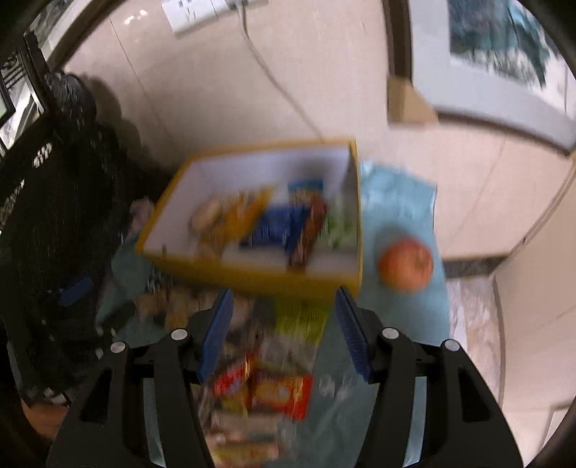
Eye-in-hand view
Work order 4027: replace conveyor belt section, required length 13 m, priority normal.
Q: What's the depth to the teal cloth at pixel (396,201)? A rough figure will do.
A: Approx. 358mm
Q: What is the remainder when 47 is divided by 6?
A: The remainder is 5.
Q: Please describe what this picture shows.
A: A dark two-fingered gripper is positioned above a table where an open box of assorted items stands beside a round reddish-orange object and a scattering of small packages.
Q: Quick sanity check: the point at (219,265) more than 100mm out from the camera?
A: Yes
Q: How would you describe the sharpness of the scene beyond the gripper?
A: It is rather blurry.
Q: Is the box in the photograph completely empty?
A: No, it contains several items.
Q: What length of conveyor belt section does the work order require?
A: 13 m
